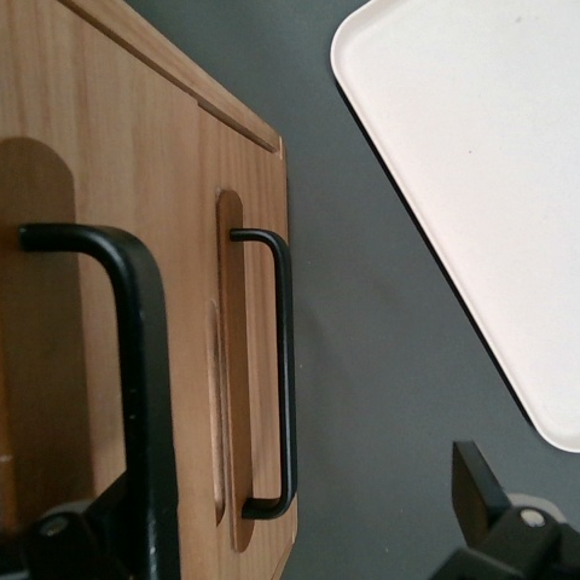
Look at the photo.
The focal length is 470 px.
Query: Determine, in the wrist camera frame, whether the TCP must shift up or down to point straight at the thin black bar handle at column 256, row 508.
Result: down
Query: Tell me the sideways offset of the thin black bar handle at column 256, row 508 relative to the end effector. (Unit: millimeters) No need to be exact. Number only. Positive means right.
Result: -39
Query: how far in front of the tool tip is the thin black bar handle at column 256, row 508, along the approach
(Unit: millimeters) No need to be exact. Number only.
Result: 105
